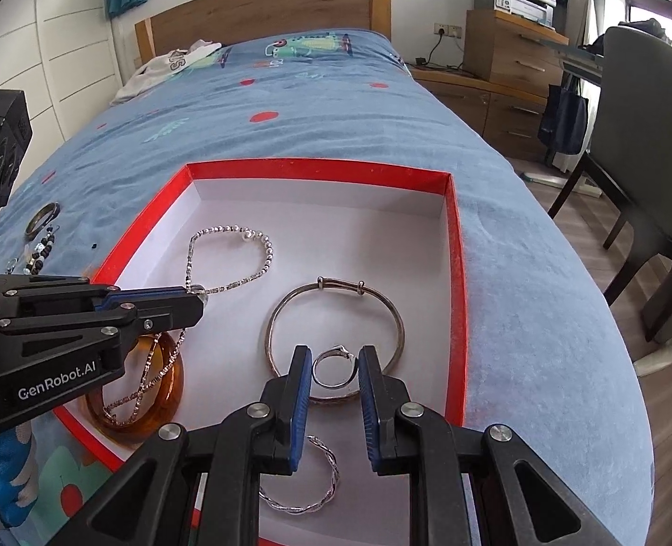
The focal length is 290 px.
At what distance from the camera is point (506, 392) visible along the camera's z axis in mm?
114

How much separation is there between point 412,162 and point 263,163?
140 mm

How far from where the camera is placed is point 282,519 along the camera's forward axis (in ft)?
0.286

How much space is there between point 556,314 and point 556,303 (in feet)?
0.034

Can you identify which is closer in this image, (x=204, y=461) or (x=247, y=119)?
(x=204, y=461)

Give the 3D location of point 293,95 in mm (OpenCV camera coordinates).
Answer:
(-80, -339, 480)

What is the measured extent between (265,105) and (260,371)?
466 mm

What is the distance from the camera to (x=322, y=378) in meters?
0.130

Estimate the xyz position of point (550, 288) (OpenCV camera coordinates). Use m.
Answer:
(0.143, 0.009, 0.156)

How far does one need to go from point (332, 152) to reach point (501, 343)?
22.9cm

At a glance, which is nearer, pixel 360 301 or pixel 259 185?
pixel 360 301

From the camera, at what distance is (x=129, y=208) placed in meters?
0.242

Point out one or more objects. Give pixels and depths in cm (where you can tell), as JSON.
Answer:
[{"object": "cabinet", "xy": [508, 52]}, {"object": "chain bracelet", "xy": [233, 259]}, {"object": "small ring", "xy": [334, 368]}, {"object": "bed", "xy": [328, 113], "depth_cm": 37.2}, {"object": "thick bangle", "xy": [168, 396]}, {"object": "chair", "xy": [645, 156]}]

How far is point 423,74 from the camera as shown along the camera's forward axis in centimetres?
112.8

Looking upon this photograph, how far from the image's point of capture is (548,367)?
0.120 m

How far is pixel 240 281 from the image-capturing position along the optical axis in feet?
0.557

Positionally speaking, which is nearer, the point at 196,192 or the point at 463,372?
the point at 463,372
